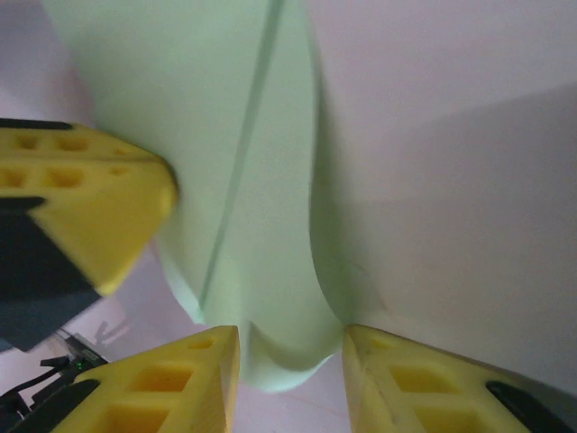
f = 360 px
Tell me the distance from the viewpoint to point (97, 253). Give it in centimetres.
Approximately 9.8cm
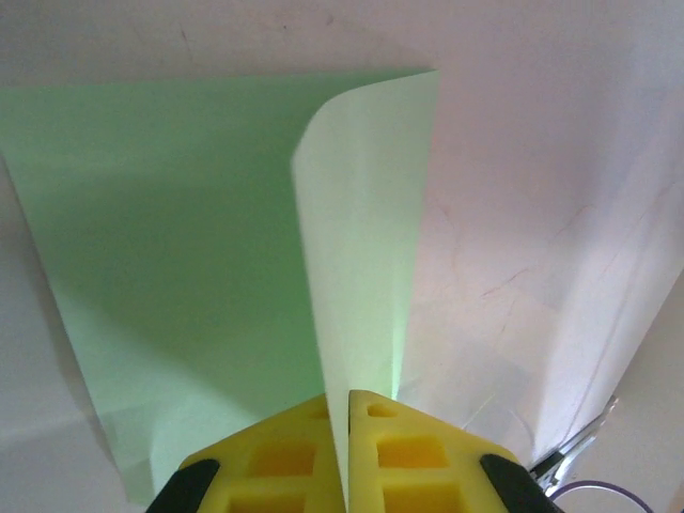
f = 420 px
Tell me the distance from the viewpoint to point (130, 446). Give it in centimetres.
Approximately 10.3cm
